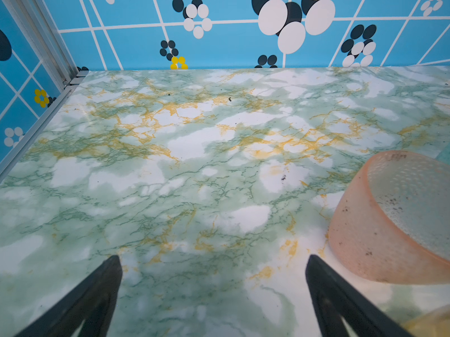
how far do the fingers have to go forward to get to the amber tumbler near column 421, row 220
0.045 m more.

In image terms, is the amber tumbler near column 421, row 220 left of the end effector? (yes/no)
no

